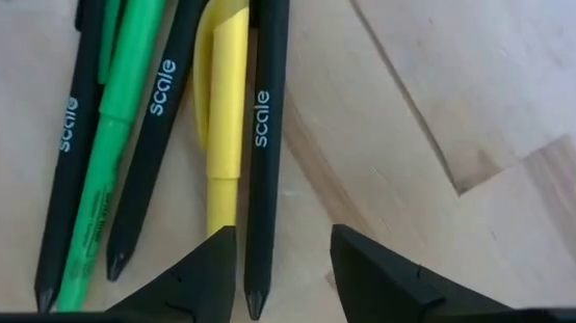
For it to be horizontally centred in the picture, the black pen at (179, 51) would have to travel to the right.
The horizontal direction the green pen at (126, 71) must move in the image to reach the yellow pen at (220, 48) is right.
